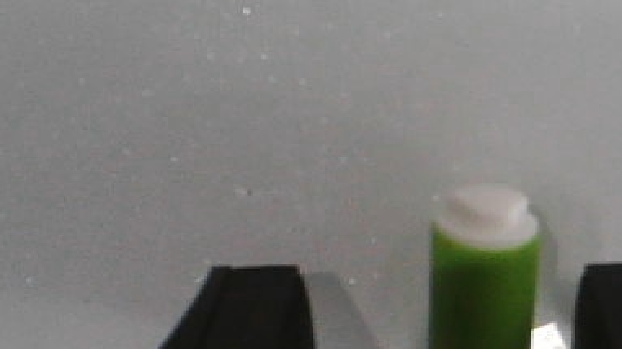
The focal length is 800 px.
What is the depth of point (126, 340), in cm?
12.9
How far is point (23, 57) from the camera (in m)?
0.120
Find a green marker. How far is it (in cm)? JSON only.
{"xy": [485, 229], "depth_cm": 11.3}
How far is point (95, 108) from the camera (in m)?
0.121
